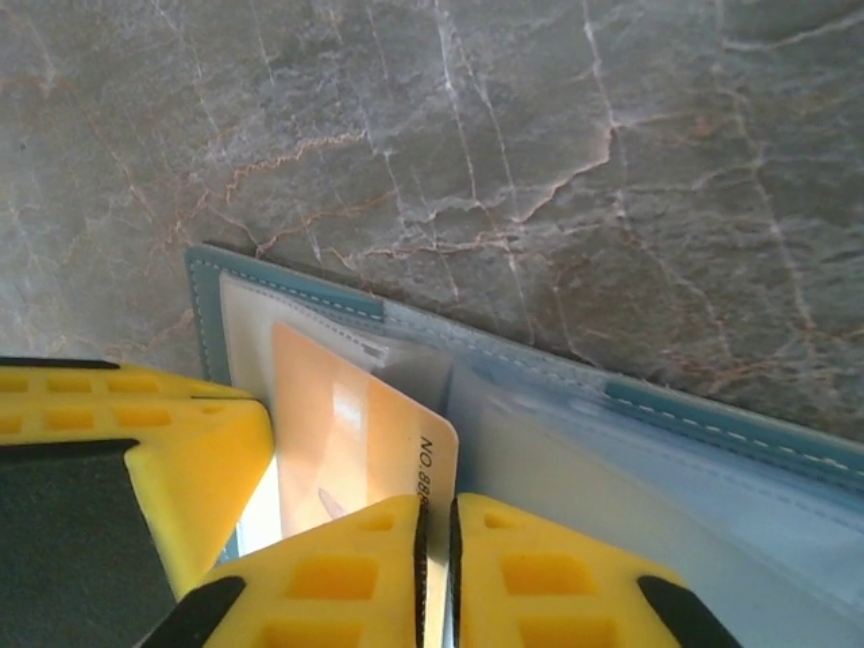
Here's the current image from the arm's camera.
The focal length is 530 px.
Prompt: Please give the horizontal and the vertical move that line up the jaws with the tan card at (x=344, y=419).
Response: left: 1.9 cm, up: 0.8 cm

Prompt: Estimate depth: the tan card at (x=344, y=419).
Response: 10.6 cm

